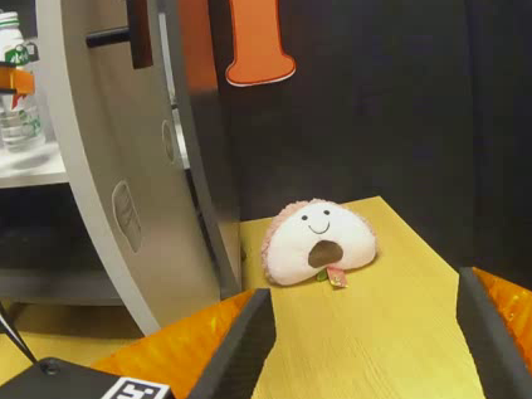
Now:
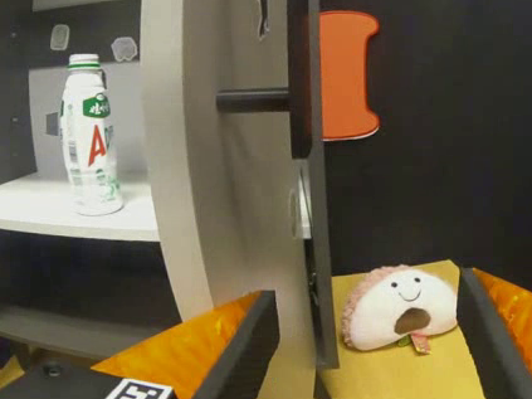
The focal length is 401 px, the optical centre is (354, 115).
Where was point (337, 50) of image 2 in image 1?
[249, 1]
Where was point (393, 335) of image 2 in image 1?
[308, 269]
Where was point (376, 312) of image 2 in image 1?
[289, 246]
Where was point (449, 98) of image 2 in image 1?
[363, 41]
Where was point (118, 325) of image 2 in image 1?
[67, 272]
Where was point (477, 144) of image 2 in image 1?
[395, 83]
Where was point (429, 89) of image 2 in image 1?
[342, 33]
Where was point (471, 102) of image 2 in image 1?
[385, 43]
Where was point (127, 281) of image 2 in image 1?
[74, 232]
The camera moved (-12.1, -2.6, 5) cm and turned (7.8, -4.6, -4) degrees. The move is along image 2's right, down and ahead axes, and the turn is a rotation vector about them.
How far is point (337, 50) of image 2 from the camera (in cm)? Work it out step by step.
Match in image 1: (249, 1)
Lens distortion: too large to triangulate
Estimated depth ≈ 90.8 cm
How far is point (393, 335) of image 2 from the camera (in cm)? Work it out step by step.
Match in image 1: (308, 269)
Lens distortion: too large to triangulate
Estimated depth ≈ 59.5 cm
